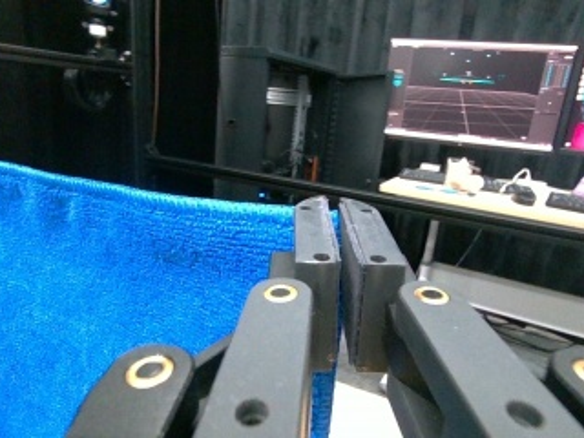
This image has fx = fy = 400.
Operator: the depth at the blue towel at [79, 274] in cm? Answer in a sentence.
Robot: Looking through the camera, the blue towel at [79, 274] is about 18cm away.
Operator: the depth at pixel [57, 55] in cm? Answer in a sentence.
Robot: Looking through the camera, pixel [57, 55] is about 115cm away.
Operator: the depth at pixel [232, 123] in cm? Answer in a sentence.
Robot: Looking through the camera, pixel [232, 123] is about 163cm away.
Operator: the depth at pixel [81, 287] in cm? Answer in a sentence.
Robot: Looking through the camera, pixel [81, 287] is about 18cm away.
